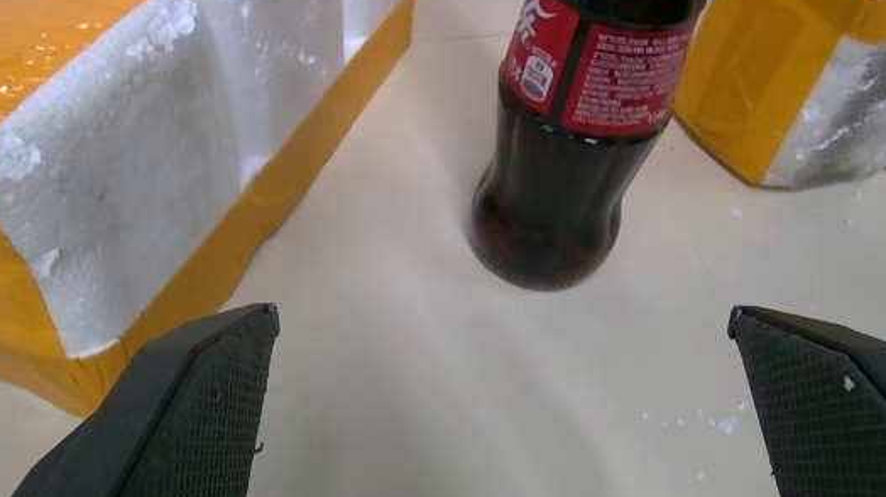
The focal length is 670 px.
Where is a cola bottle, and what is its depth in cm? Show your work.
Location: (589, 71)
Edge pixels: (510, 44), (674, 92)
Apparent span = sqrt((674 - 510)**2 + (92 - 44)**2) = 171 px
Real span ~ 5.0 cm
Depth = focal length * real span / apparent span = 670 * 5.0 / 171 = 19.6 cm
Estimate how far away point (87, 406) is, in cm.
20.1
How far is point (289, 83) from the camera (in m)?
0.239
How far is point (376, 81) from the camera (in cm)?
32.3
